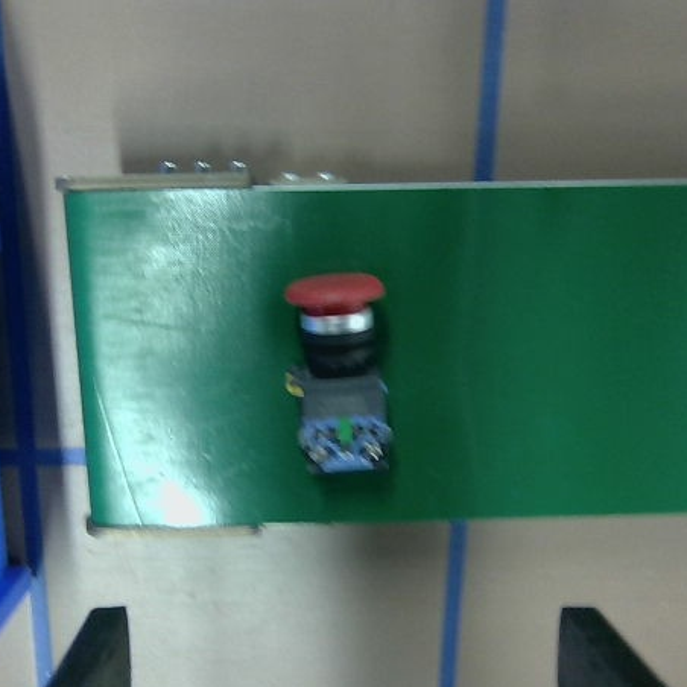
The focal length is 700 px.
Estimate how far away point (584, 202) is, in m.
0.29
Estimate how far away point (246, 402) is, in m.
0.31
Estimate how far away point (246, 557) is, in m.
0.40
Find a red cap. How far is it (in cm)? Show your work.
Position in the image: (327, 295)
Edge pixels: (286, 297), (383, 291)
Span in pixels = sqrt((383 - 286)**2 + (297 - 291)**2) = 97 px
Actual span ~ 4.0 cm
Distance = focal length * actual span / span in pixels = 700 * 4.0 / 97 = 28.9 cm
